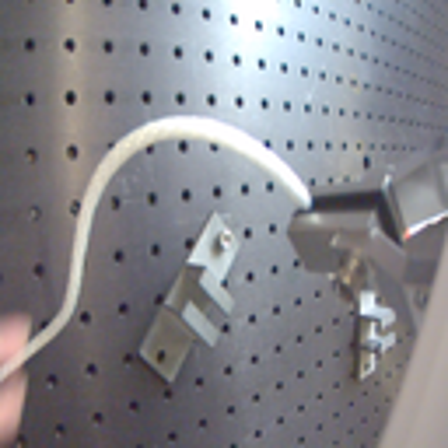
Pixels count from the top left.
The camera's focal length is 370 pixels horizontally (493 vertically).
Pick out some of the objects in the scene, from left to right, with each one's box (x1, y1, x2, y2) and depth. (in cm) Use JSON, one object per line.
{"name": "metal bracket", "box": [140, 214, 238, 382], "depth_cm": 23.4}
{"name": "metal bracket", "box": [354, 290, 396, 382], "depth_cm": 35.9}

